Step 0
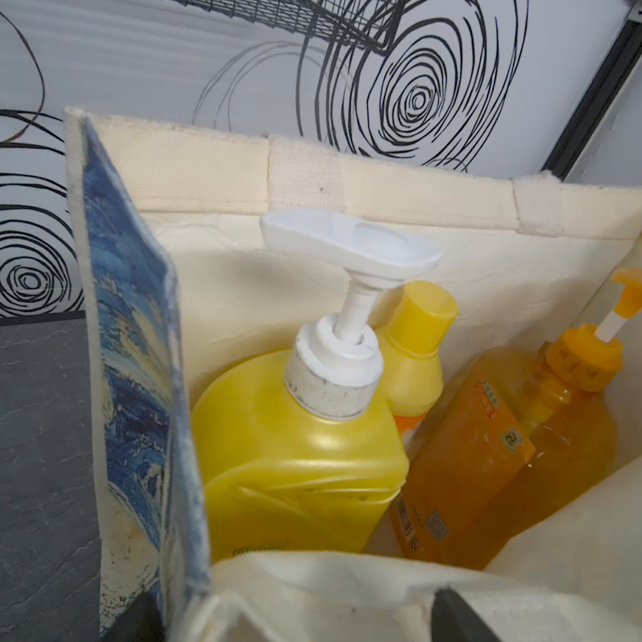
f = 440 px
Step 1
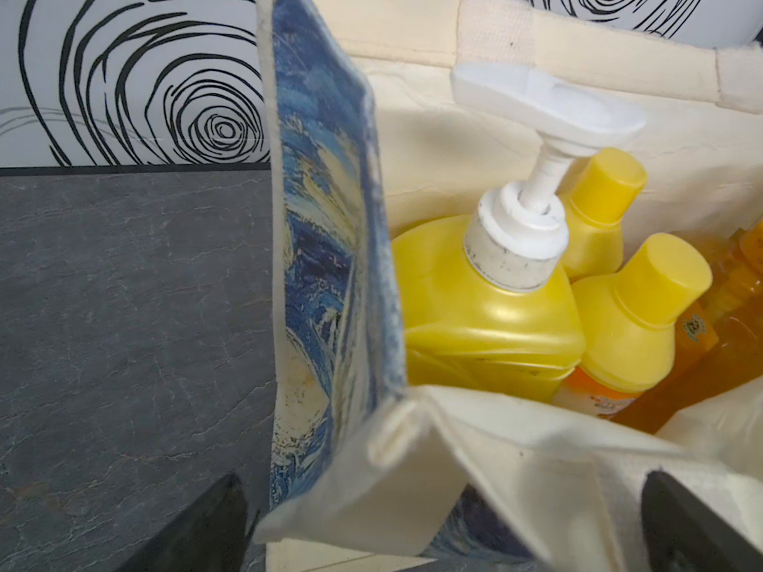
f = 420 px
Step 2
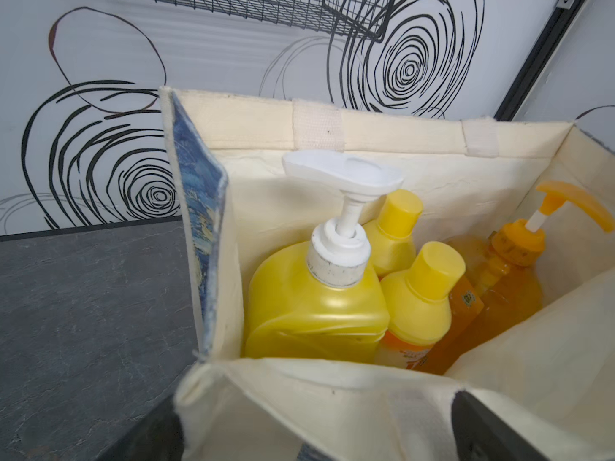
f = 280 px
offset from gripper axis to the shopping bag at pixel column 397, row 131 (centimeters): 6.5 to the right; 6.0 up
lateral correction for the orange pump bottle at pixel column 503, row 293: right
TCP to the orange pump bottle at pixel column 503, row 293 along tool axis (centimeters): 14.3
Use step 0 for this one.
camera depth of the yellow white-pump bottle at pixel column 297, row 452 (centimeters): 16.2
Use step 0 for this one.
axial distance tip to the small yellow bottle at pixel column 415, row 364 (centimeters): 13.5
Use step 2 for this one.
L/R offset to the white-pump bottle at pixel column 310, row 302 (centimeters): 0.4 to the left
